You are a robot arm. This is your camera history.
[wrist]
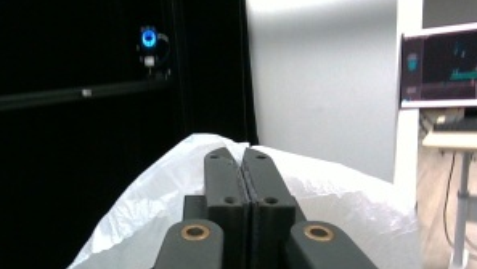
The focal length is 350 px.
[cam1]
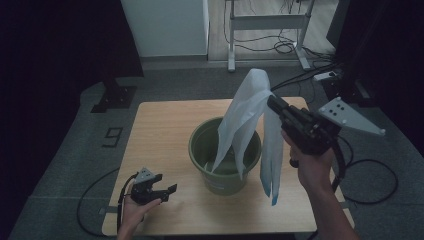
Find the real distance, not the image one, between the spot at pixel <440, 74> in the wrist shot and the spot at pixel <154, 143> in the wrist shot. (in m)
Around 1.33 meters
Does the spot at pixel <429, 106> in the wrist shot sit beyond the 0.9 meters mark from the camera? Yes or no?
Yes
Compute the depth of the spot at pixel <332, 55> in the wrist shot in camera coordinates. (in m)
Around 1.81 meters
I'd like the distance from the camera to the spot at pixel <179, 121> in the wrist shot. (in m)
Around 1.64 meters
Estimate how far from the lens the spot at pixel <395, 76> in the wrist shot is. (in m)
Around 1.71 meters
